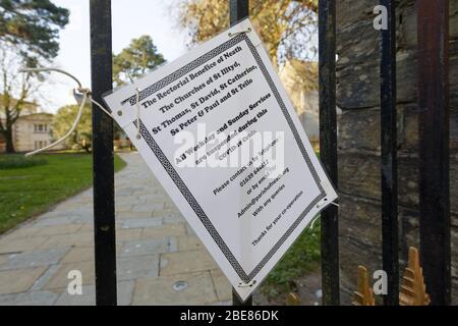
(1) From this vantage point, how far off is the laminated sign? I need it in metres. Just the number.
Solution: 0.517
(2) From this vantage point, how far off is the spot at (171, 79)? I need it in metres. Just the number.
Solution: 0.490
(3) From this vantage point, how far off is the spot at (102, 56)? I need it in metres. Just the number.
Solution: 0.483
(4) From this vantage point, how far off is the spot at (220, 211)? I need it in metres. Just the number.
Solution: 0.510
